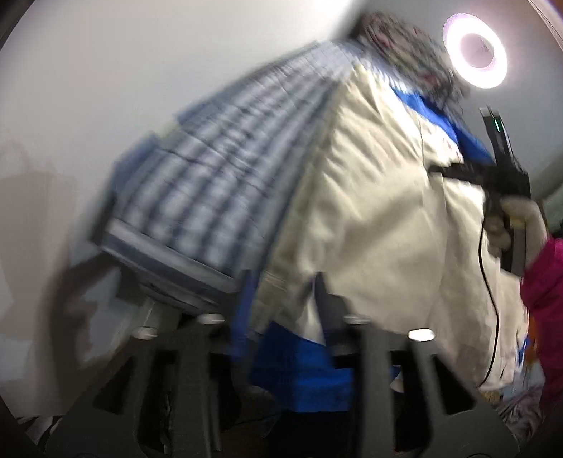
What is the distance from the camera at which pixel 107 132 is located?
0.386 ft

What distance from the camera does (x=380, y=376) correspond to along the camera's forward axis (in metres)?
0.048

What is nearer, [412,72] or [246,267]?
[246,267]

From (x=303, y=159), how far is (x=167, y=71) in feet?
0.516

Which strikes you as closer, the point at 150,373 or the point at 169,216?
the point at 150,373

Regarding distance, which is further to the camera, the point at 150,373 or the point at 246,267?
the point at 246,267

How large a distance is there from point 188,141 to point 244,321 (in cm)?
16.7

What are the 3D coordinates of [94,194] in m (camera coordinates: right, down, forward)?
(-0.155, -0.028, 0.133)

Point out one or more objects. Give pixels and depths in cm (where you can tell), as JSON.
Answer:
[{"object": "striped bed", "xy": [216, 196], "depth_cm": 16.6}, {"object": "ring light", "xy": [476, 51]}]

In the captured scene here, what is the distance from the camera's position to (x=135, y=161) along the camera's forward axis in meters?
0.159

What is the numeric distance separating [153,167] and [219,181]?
0.192 ft

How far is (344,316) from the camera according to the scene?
7.7 centimetres

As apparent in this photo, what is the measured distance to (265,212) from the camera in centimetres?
17.3

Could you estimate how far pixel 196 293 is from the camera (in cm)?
13.3

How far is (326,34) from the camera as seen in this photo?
1.576 ft

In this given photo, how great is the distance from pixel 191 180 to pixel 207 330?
129 millimetres

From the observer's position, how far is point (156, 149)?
16.5 centimetres

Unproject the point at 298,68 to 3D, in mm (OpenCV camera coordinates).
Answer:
(30, -282, 318)
